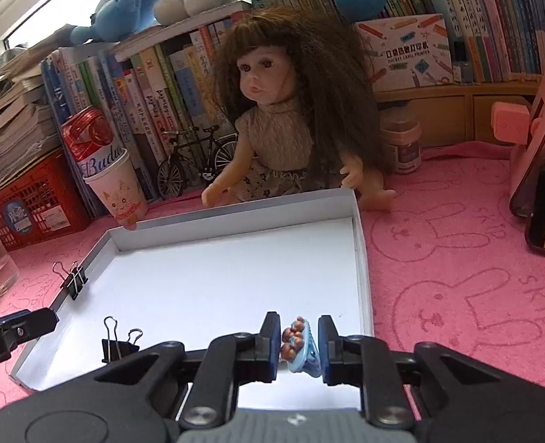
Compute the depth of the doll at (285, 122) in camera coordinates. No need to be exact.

14 in.

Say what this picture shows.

A black gripper is over a shallow white tray on a pink cloth, with a doll, a small model bicycle and rows of books behind it.

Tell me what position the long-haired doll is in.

Sitting upright

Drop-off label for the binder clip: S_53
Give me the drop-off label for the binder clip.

The drop-off label for the binder clip is S_53.

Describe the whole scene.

A shallow white box lid holding black binder clips sits on a pink covering, with a gripper's two black fingers around a small blue, white and brown object. Behind it are a brown-haired doll, a miniature bicycle, a paper cup with a red can in it, and a jar. Books line the background, and a red basket stands at the left.

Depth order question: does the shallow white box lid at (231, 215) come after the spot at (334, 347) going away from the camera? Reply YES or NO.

YES.

